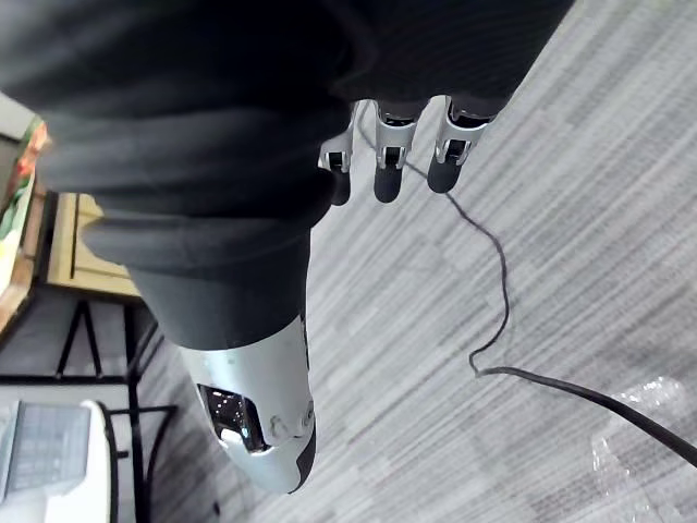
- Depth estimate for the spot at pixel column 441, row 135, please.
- It's about 147 mm away.
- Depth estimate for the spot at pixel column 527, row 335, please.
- It's about 568 mm away.
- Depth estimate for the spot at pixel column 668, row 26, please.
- It's about 512 mm away.
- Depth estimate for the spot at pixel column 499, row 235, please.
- It's about 638 mm away.
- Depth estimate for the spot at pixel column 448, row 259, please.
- It's about 698 mm away.
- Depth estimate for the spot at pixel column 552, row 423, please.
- It's about 515 mm away.
